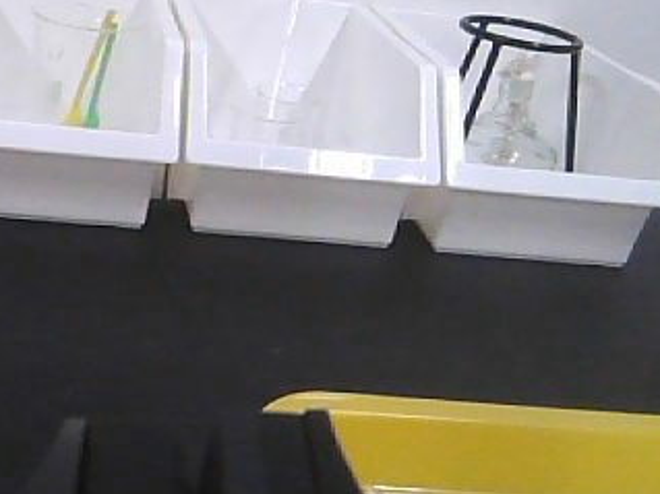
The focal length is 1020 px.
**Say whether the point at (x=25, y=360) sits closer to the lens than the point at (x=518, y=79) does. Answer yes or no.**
yes

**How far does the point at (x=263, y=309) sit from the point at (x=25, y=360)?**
about 14.2 cm

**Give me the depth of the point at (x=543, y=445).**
about 44.2 cm

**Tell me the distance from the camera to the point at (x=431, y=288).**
about 62.6 cm

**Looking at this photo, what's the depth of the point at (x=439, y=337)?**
about 56.9 cm

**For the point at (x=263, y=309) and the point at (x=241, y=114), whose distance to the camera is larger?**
the point at (x=241, y=114)

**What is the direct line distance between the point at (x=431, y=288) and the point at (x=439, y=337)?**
about 6.2 cm

